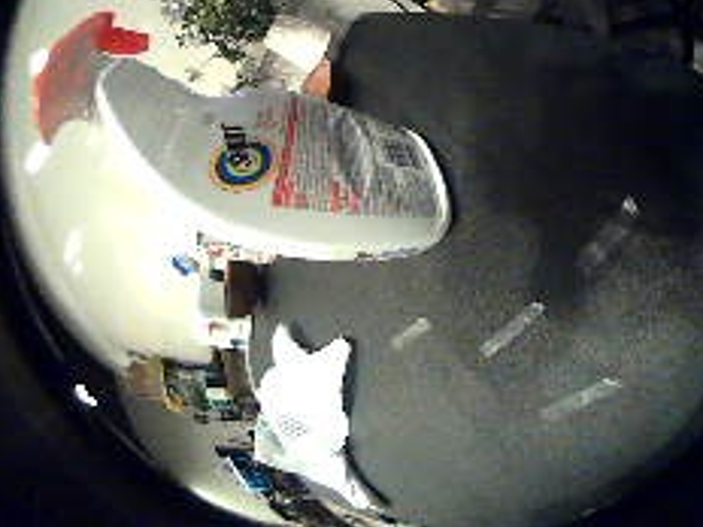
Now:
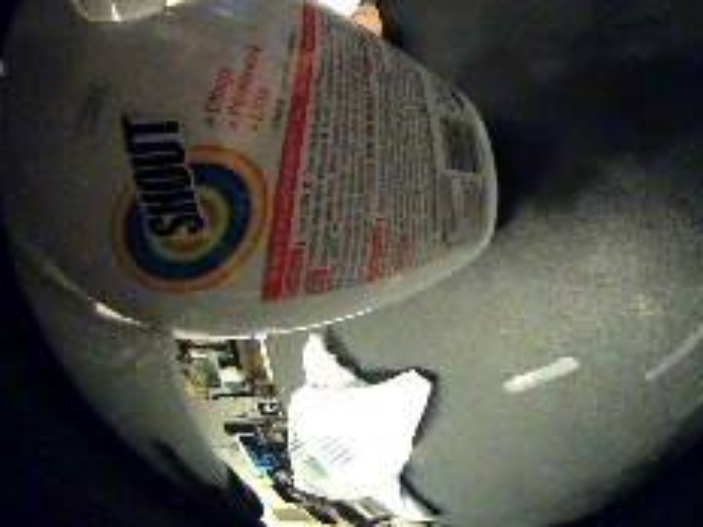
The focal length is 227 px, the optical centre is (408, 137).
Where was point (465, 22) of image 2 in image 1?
[384, 80]
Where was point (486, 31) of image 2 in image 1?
[393, 88]
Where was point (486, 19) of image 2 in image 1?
[395, 78]
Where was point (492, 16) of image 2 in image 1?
[398, 76]
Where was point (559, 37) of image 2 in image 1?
[428, 93]
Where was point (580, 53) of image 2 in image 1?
[436, 104]
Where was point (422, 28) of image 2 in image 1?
[362, 82]
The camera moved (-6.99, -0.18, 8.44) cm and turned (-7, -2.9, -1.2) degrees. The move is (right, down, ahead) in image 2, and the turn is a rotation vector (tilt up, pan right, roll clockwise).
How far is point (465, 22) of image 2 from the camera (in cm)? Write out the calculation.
Same point in image 1: (384, 80)
Lens distortion: too large to triangulate
Depth ≈ 20.1 cm
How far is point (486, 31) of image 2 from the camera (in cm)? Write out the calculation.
Same point in image 1: (393, 88)
Lens distortion: too large to triangulate
Depth ≈ 17.8 cm
